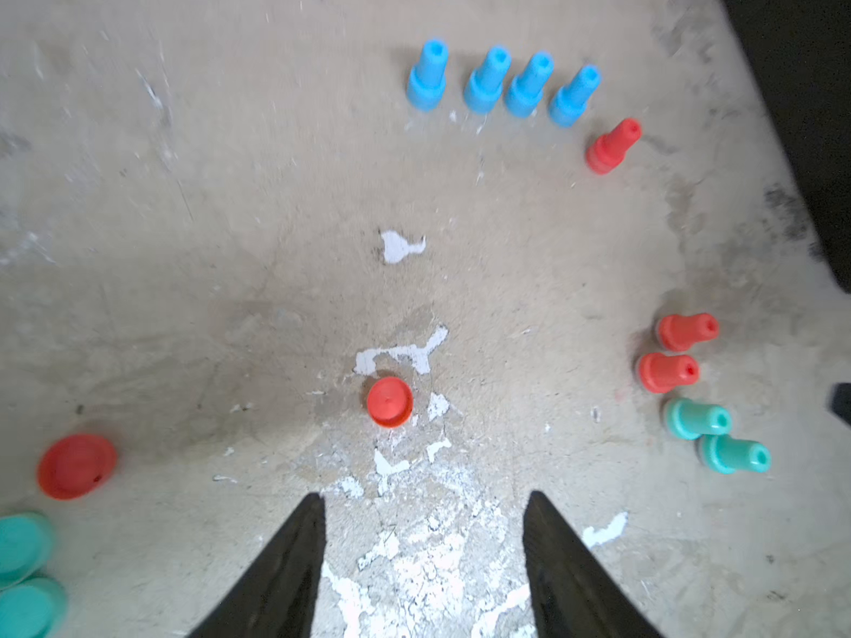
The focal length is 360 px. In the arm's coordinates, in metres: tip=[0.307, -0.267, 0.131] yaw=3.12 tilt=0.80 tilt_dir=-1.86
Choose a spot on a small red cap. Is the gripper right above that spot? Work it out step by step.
Small red cap: pixel (389, 401)
Going straight down, the gripper lands at: (373, 466)
Offset right in the image: about 0.007 m
Offset up in the image: about 0.033 m
Image right, in the arm's axes = (cos(yaw), sin(yaw)) = (cos(3.12), sin(3.12)) = (-1.000, 0.022)
Image up, in the arm's axes = (-sin(yaw), cos(yaw)) = (-0.022, -1.000)
Move = offset right * image right + offset up * image up = 0.007 * (-1.000, 0.022) + 0.033 * (-0.022, -1.000) = (-0.008, -0.033) m
Goal = tip + move = (0.307, -0.267) + (-0.008, -0.033) = (0.299, -0.300) m
Length of the move = sqrt((-0.008)^2 + (-0.033)^2) = 0.034 m
Lined up (within 0.02 m)? 0.034 >= 0.02, so no
